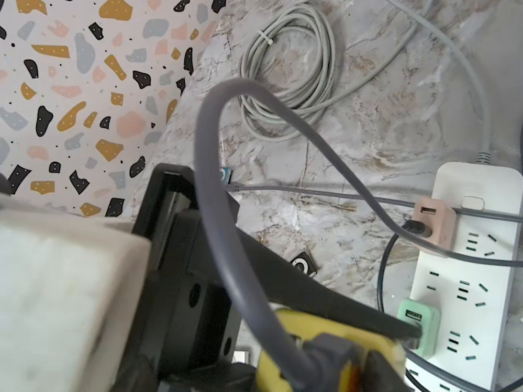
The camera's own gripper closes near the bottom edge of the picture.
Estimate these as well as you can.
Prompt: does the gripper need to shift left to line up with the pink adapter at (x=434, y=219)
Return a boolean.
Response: False

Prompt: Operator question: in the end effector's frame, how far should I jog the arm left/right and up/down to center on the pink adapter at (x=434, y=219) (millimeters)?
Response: right 150, down 81

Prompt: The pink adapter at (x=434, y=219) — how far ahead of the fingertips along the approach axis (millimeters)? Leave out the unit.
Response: 192

